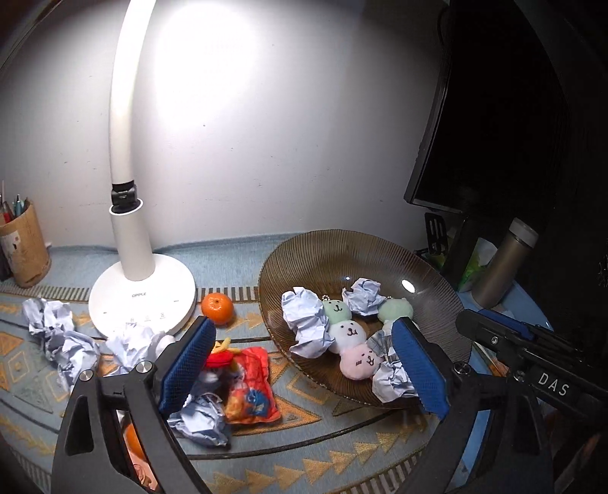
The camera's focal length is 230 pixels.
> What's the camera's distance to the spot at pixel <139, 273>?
0.255m.
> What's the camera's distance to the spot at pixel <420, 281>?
0.327m.
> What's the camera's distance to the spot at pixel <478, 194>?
0.294m.
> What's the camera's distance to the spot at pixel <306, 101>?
0.269m.
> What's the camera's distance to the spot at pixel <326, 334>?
0.221m.
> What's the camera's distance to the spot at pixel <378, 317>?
0.307m.
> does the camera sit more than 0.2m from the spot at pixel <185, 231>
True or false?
True.
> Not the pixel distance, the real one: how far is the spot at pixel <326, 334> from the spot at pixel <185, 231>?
0.258m.
